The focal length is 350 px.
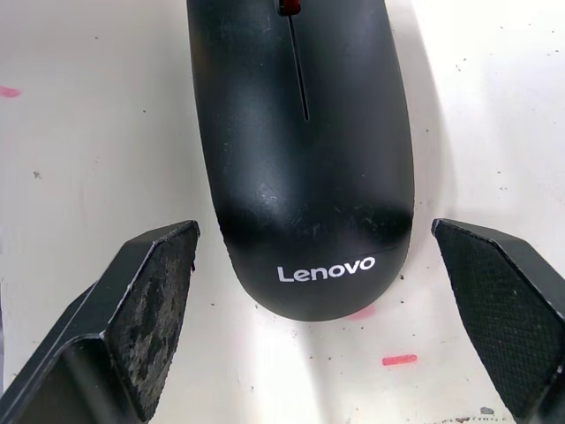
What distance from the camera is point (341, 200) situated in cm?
9.3

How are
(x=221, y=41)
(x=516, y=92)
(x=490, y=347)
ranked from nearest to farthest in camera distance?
(x=490, y=347) < (x=221, y=41) < (x=516, y=92)

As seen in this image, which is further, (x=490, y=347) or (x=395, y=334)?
(x=395, y=334)

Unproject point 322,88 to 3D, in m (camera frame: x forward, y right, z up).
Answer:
(0.096, 0.011, 0.033)

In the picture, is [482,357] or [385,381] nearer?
[482,357]

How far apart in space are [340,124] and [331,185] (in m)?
0.017

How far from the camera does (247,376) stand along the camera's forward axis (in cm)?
11.7

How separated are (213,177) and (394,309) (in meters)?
0.074

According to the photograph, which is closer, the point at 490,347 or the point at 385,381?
the point at 490,347

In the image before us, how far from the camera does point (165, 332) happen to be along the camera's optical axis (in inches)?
2.89

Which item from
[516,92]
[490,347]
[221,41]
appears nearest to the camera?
[490,347]

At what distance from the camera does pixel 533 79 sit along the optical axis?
123 mm

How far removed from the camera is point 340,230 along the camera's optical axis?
0.304ft

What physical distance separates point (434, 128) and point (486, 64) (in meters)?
0.031

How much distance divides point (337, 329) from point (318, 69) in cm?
8.2

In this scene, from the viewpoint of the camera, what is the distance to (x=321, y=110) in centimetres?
9.5

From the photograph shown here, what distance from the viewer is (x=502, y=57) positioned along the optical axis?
0.124 metres

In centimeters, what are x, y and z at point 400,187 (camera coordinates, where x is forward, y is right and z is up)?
(9.9, 3.3, 0.6)

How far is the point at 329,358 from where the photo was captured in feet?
0.383

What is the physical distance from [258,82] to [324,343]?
85mm

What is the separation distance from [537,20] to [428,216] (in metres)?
0.083

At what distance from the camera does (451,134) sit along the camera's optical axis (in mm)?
122

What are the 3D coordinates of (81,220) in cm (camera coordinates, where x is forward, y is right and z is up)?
(12.3, -7.2, -0.4)
